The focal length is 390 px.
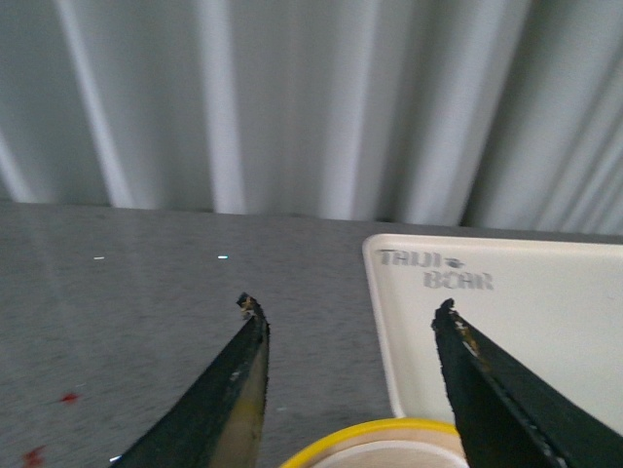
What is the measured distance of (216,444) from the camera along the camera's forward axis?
2.54 inches

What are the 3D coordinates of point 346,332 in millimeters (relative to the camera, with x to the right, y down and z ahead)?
(34, 90, 377)

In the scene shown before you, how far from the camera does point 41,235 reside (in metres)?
0.48

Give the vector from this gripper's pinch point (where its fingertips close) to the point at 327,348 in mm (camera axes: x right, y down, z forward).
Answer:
(6, 78, 256)

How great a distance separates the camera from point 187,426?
2.44 inches

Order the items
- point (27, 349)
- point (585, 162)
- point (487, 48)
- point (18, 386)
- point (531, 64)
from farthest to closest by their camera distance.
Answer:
point (585, 162)
point (531, 64)
point (487, 48)
point (27, 349)
point (18, 386)

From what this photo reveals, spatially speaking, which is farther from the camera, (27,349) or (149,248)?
(149,248)

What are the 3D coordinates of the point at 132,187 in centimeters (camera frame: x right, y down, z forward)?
(-24.2, -7.1, 52.6)

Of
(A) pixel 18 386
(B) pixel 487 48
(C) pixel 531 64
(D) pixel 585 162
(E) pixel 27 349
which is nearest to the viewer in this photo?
(A) pixel 18 386

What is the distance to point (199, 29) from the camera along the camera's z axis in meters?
0.42

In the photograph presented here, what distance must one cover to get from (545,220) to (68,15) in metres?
0.64

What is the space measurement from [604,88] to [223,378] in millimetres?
535

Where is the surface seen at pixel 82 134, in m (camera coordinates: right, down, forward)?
(-0.297, -0.138, 0.501)

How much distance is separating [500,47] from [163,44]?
373 millimetres

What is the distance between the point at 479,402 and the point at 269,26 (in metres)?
0.44

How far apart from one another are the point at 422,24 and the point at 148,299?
414 mm

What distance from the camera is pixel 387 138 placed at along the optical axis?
1.634ft

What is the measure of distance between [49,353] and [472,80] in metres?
0.50

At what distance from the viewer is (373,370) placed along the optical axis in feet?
1.11

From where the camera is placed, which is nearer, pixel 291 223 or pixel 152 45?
pixel 152 45

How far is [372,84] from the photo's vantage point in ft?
1.46

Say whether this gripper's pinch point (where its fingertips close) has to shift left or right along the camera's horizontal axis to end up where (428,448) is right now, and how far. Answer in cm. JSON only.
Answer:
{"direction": "right", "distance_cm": 6.2}

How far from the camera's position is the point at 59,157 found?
20.63 inches

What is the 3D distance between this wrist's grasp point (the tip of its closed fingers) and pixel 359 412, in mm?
229

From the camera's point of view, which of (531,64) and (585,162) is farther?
(585,162)

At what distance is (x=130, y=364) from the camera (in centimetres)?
32.8

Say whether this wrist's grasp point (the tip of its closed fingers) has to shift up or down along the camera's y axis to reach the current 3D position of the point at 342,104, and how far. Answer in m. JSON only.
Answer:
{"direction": "up", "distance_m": 0.184}
